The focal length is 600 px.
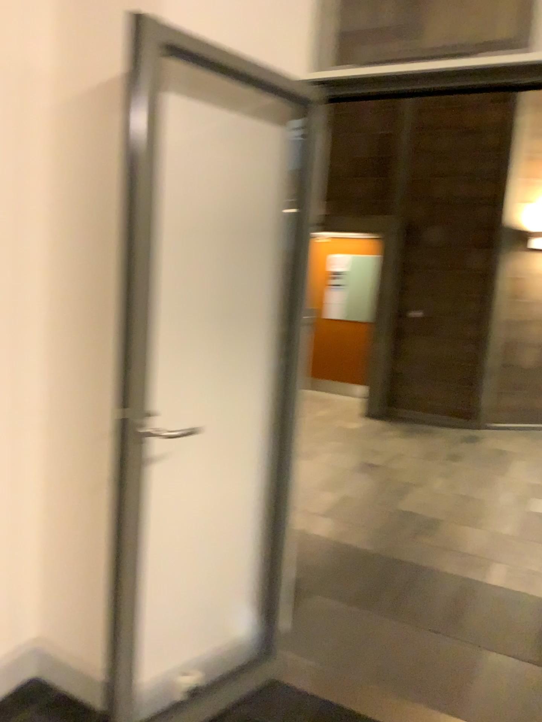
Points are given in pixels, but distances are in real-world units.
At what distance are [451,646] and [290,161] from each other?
2.05 metres

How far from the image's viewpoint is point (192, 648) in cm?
214

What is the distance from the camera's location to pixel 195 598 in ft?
6.97

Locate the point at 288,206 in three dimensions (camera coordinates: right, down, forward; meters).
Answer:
(0.06, -0.54, 2.14)

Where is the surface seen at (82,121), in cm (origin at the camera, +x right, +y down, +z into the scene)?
(-60, -75, 191)

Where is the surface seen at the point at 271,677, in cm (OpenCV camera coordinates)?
(0, 116, 220)

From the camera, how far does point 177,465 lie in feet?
6.52

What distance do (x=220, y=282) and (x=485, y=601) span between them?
6.80 feet

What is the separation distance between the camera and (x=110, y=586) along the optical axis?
1782 mm

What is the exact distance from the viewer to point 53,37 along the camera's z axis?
6.30 feet

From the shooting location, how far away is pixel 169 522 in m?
1.99

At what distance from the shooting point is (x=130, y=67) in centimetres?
176

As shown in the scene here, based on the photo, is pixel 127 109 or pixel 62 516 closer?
pixel 127 109

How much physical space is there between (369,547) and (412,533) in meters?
0.38

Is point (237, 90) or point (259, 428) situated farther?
point (259, 428)

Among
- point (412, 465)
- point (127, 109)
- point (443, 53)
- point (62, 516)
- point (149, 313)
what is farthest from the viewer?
point (412, 465)

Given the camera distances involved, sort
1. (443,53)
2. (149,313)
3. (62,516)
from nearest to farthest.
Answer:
(149,313)
(443,53)
(62,516)

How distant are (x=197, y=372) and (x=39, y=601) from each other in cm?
103

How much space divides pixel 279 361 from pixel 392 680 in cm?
128

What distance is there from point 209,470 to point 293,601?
3.47 ft

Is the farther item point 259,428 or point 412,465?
point 412,465

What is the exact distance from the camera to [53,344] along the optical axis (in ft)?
6.73

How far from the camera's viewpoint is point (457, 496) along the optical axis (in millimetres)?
4336
